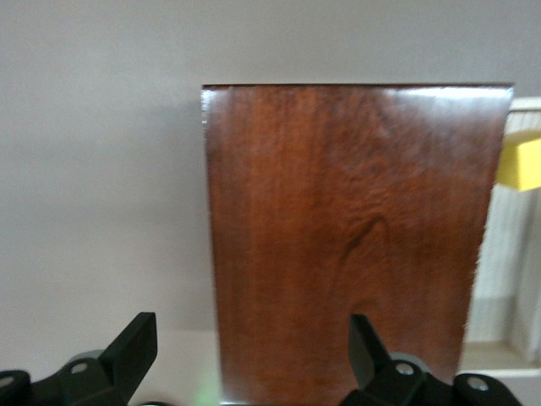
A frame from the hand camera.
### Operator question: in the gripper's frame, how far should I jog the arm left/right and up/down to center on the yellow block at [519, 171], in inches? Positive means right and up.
[10, 3]

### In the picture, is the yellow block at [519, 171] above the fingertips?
yes

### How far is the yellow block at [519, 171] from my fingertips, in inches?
12

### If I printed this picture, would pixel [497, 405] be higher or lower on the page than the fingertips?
lower

